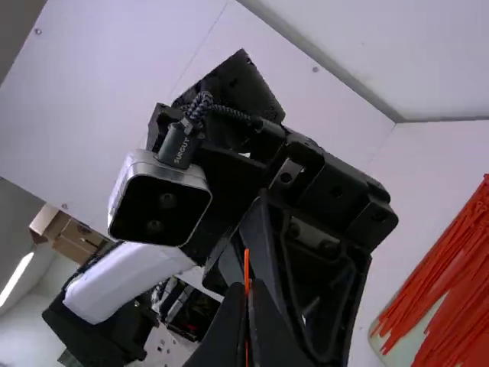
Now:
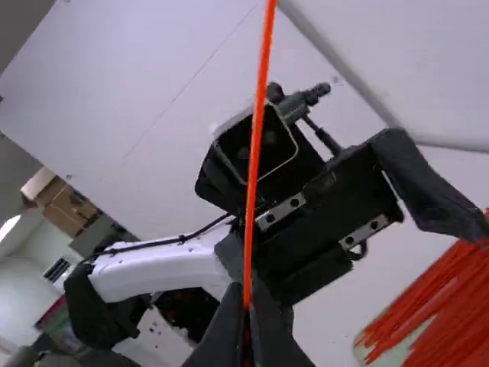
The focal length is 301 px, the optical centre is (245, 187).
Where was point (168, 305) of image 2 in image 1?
[186, 321]
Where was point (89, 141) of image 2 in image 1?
[79, 167]
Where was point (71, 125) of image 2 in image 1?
[59, 153]
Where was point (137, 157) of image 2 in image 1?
hidden
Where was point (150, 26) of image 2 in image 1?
[123, 45]
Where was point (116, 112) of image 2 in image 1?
[102, 134]
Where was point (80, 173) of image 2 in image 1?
[75, 200]
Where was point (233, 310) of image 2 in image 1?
on the gripper
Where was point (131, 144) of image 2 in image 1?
[121, 163]
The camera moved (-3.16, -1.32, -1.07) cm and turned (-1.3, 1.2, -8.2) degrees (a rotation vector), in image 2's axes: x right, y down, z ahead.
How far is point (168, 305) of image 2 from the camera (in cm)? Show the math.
Match in image 1: (186, 321)
Lens distortion: small
Corrected for the turn = (186, 321) rotated by (1.3, -1.2, 8.2) degrees = (162, 303)
Parallax in x = 162 - 168 = -6 px, too small to triangulate
Estimated depth ≈ 199.2 cm
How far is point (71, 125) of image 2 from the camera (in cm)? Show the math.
Match in image 1: (59, 153)
Lens distortion: small
Corrected for the turn = (59, 153) rotated by (1.3, -1.2, 8.2) degrees = (57, 118)
Parallax in x = 57 - 71 = -14 px
Pixels from centre = 57 - 245 = -188 px
Depth = (focal length × move right - pixels from centre × move ahead) / parallax = (301 × (-3.16) - (-188) × (-1.07)) / (-14) = (-951.16 - 201.16) / (-14) = -1152.32 / (-14) = 82.3 cm
